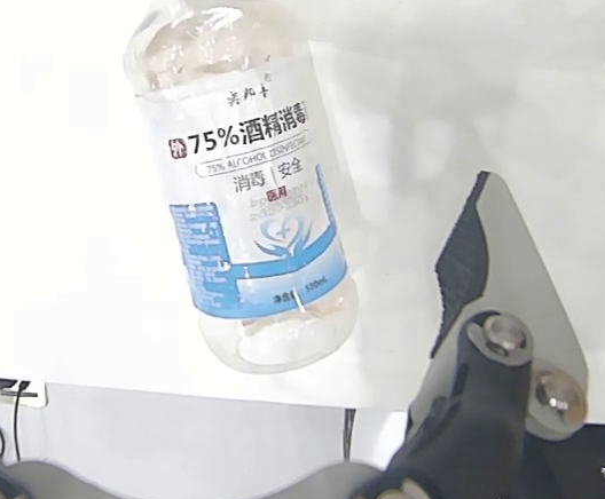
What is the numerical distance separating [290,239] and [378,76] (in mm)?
88

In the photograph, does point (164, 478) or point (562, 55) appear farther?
point (164, 478)

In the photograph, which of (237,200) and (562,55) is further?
(562,55)

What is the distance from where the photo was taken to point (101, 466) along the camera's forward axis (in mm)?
1125

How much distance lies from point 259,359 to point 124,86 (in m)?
0.14

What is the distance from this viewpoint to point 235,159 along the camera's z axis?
185 mm

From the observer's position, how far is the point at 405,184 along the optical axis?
25.6cm

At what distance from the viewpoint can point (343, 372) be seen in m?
0.29

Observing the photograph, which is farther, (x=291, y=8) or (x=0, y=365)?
(x=0, y=365)

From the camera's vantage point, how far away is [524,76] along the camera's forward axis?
0.24 metres

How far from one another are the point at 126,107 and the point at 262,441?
3.004 ft

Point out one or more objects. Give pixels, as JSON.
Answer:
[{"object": "clear bottle", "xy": [238, 167]}]

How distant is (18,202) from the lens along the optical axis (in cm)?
26.5

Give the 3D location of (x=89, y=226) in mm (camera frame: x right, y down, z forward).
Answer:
(-107, -10, 268)

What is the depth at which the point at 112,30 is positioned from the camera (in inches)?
9.07

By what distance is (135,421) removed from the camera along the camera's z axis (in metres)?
1.08

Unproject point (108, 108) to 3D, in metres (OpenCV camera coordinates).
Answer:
(-0.091, -0.066, 0.244)

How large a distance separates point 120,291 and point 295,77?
0.15m
